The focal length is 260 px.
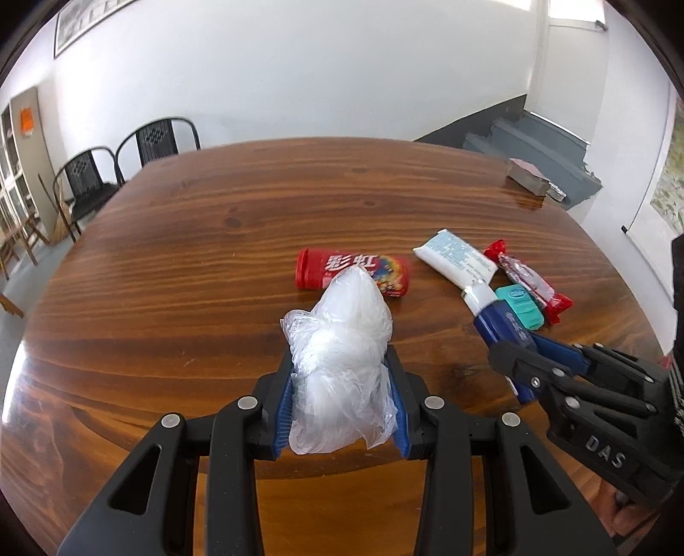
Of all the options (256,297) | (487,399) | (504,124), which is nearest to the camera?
(487,399)

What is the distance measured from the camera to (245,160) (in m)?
0.427

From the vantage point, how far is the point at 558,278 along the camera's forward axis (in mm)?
250

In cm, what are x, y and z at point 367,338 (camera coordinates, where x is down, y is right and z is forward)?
(2.1, 1.2, 10.4)

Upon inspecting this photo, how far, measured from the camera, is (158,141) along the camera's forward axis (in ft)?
3.946

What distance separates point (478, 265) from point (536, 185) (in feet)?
1.327

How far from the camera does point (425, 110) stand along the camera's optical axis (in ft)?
4.573

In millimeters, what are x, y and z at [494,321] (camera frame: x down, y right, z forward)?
(22, 97, 141)

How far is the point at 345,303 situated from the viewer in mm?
111

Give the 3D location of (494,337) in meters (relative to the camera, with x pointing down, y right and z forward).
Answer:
(0.032, 0.096, 0.139)

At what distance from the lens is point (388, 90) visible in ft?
4.248

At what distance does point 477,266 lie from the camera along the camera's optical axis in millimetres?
227

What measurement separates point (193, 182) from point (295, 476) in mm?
437

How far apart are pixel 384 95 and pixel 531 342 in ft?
5.656

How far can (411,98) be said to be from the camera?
1.331 metres

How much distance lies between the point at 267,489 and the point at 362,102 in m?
1.786

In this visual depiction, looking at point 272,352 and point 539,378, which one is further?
point 272,352

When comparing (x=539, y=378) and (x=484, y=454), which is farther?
(x=539, y=378)

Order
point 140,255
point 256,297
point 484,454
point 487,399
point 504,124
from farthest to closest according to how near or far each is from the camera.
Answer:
1. point 504,124
2. point 140,255
3. point 256,297
4. point 487,399
5. point 484,454

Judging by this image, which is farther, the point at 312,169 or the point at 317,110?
the point at 317,110

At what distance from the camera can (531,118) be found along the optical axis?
4.035ft

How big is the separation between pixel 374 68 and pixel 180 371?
1748 mm

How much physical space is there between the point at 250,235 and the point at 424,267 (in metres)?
0.184
